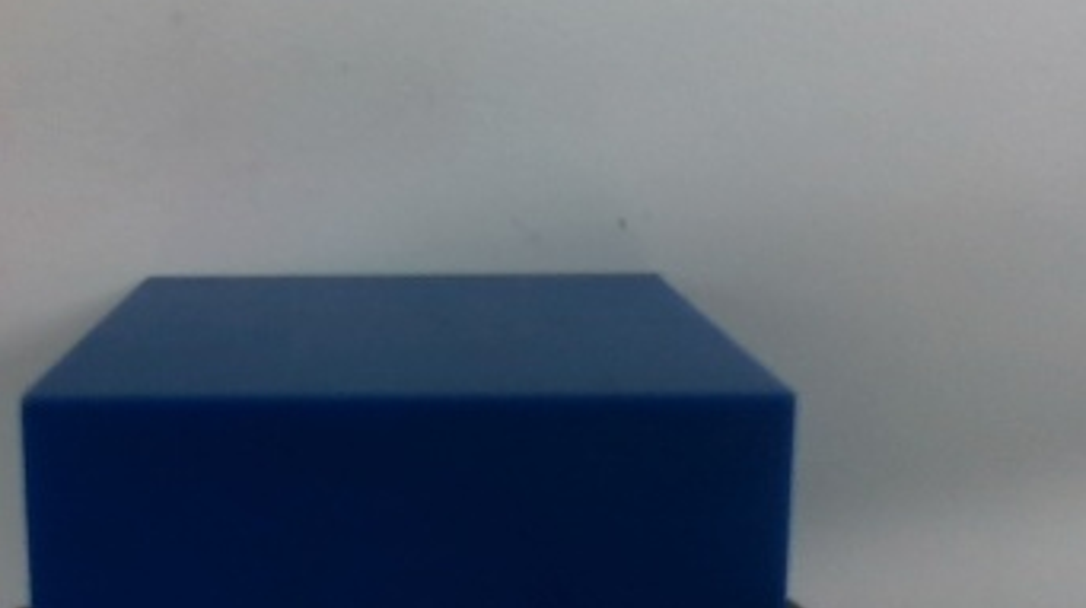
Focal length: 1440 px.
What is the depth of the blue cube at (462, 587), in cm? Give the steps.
Real size ≈ 5.0 cm
Endpoints: (33, 587), (785, 587)
Apparent size = 785 - 33 = 752 px
Depth = focal length * real size / apparent size = 1440 * 5.0 / 752 = 9.6 cm
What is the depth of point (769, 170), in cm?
13.9
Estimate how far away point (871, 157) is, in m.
0.139
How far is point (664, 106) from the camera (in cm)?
13.9
